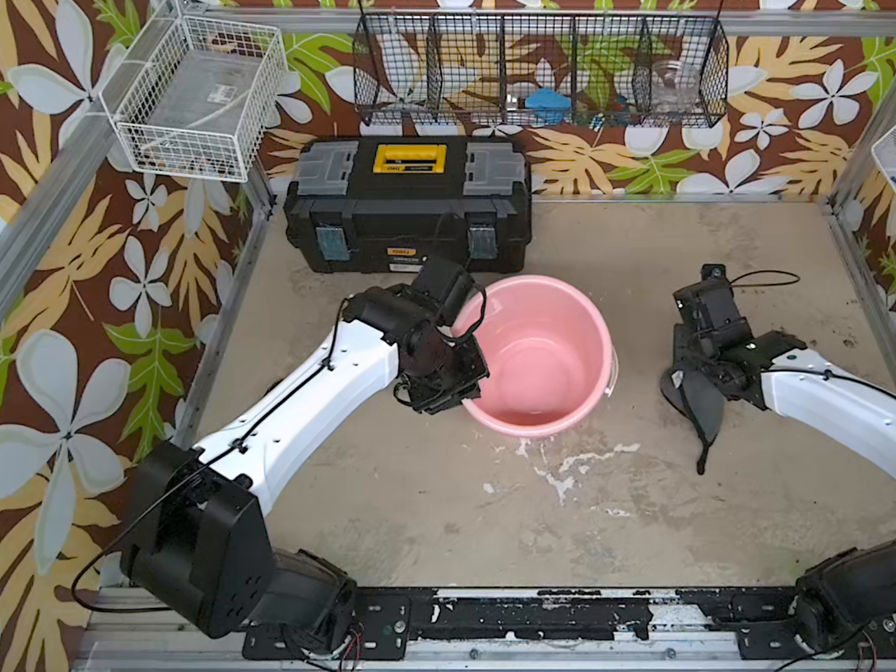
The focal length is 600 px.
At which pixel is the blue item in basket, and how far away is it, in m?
(550, 105), 0.962 m
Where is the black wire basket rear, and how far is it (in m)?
(503, 55), 0.988 m
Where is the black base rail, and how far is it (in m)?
(379, 625), 0.754 m
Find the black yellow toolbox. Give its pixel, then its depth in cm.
(359, 205), 98.3 cm
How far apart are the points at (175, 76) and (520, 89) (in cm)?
52.9
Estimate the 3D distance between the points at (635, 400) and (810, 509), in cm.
28.1
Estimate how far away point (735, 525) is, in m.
0.84
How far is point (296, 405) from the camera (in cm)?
48.6
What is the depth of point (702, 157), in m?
1.20
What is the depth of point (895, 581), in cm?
54.8
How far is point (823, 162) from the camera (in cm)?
120.4
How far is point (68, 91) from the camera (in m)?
0.73
